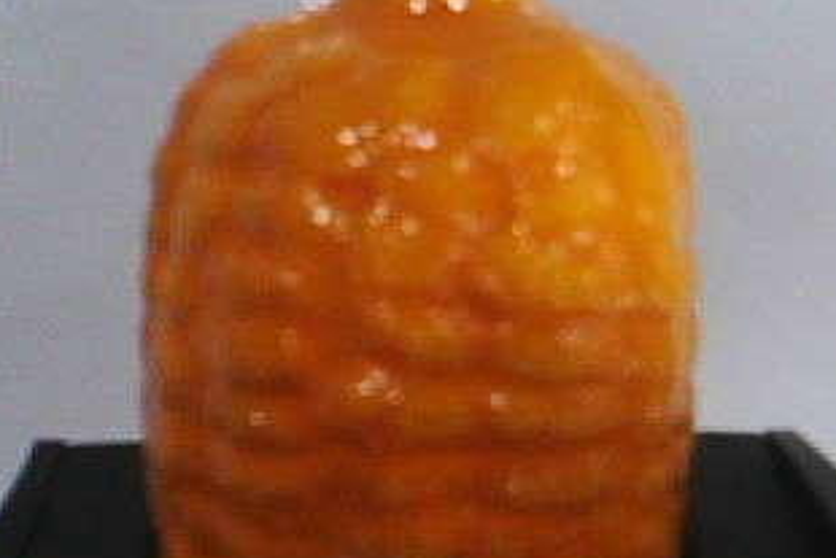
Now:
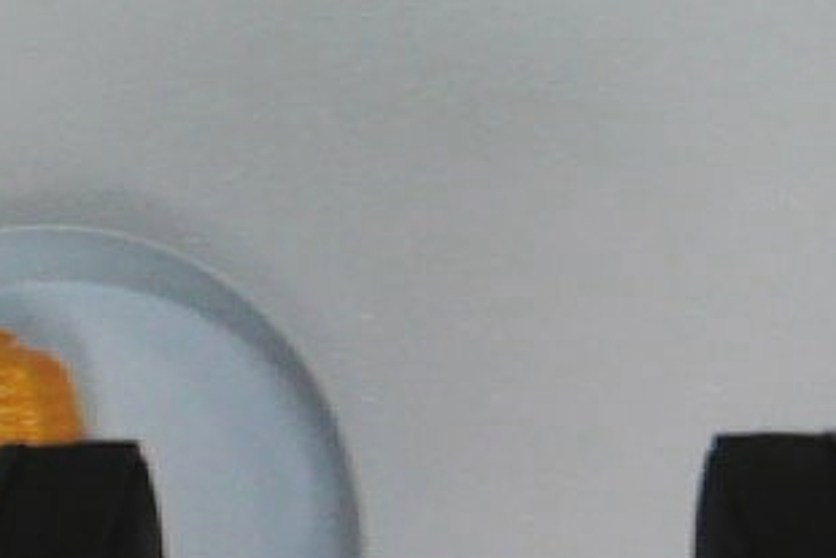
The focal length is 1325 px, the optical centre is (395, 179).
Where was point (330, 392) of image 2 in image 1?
out of view
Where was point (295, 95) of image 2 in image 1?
out of view
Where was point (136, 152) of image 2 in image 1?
out of view
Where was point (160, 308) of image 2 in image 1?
out of view
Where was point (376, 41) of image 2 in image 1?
out of view
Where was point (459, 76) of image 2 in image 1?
out of view
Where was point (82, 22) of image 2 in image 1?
out of view
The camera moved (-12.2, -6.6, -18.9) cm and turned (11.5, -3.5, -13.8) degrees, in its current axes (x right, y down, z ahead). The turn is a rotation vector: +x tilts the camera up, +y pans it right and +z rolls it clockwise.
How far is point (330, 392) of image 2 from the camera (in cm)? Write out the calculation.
In image 1: out of view, so can't triangulate
Depth ~ 37.2 cm
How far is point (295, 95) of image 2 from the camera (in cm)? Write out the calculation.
In image 1: out of view, so can't triangulate
Depth ~ 39.0 cm
